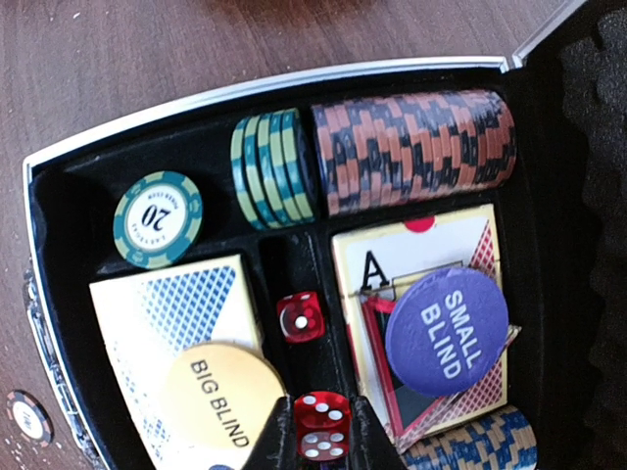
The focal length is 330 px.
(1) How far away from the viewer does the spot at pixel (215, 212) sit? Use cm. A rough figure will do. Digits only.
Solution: 12
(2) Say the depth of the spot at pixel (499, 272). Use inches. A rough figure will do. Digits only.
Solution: 5
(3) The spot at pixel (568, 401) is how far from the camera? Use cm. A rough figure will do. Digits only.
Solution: 10
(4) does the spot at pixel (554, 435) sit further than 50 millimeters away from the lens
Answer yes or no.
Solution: Yes.
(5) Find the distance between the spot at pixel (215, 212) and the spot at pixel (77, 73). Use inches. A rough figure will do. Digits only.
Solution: 5
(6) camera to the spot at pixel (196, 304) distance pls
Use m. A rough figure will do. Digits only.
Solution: 0.11
